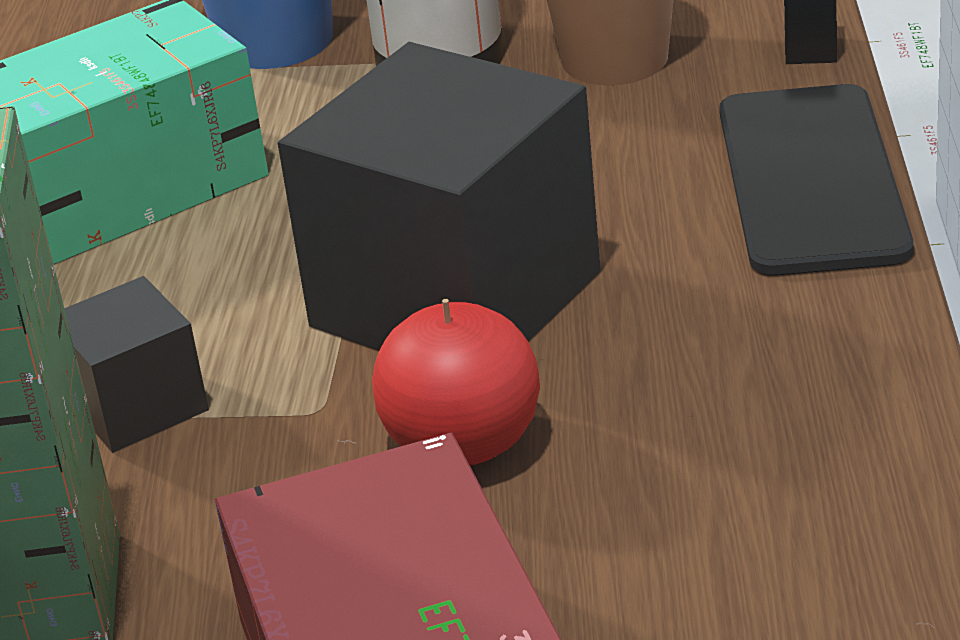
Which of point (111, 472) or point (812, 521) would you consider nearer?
point (812, 521)

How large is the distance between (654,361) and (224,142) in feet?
0.84

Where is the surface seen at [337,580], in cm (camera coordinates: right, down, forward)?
(-4.9, 8.9, 77.7)

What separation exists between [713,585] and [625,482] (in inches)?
2.75

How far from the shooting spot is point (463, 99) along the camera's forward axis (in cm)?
96.4

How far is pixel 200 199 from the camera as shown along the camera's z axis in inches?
43.24

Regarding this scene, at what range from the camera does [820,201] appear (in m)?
1.04

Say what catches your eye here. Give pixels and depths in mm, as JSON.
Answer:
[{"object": "block", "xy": [135, 363], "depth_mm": 933}]

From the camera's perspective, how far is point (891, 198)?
3.386 ft

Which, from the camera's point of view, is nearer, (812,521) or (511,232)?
(812,521)

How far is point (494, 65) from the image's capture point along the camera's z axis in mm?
986

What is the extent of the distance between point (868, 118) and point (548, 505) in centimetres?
30.4

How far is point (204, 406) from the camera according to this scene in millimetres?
963

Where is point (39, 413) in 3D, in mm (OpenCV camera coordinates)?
(-151, 32, 782)

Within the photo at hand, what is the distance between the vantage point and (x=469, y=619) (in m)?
0.76

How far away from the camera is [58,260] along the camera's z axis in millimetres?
1068

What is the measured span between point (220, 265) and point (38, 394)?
0.28 meters

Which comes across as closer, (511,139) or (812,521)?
(812,521)
